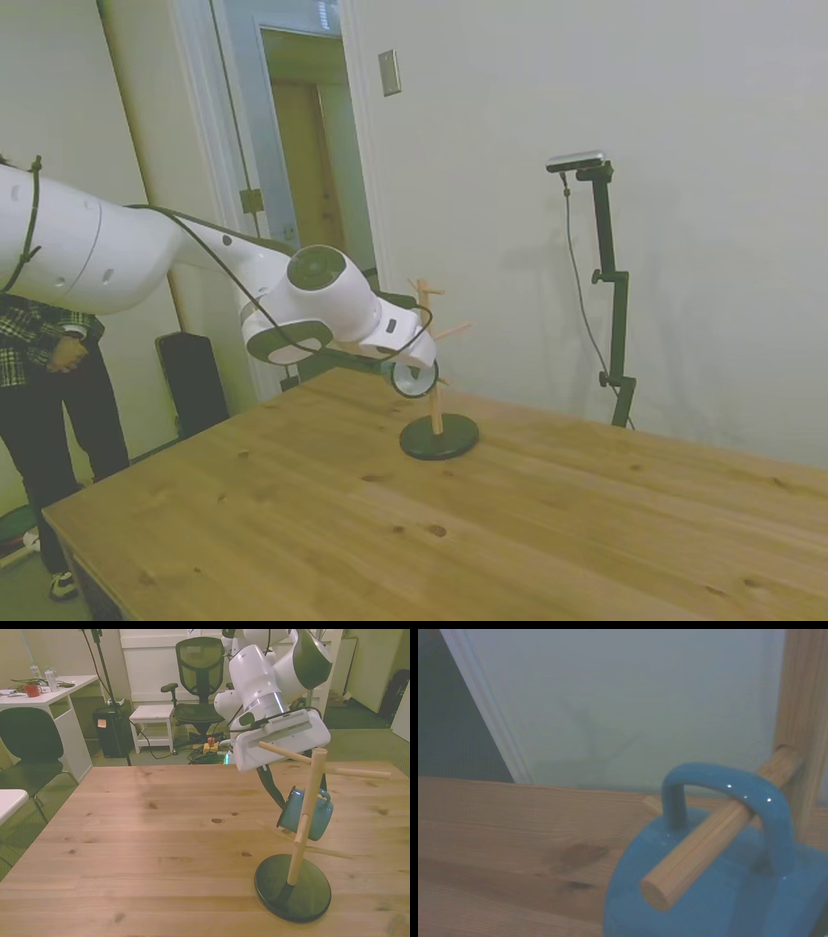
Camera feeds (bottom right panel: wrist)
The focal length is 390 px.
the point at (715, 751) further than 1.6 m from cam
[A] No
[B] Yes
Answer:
[A]
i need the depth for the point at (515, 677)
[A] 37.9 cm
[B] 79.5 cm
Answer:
[B]
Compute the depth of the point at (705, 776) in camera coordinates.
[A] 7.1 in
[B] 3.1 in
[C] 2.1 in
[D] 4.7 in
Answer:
[D]
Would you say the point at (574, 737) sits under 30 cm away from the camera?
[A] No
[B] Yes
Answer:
[A]
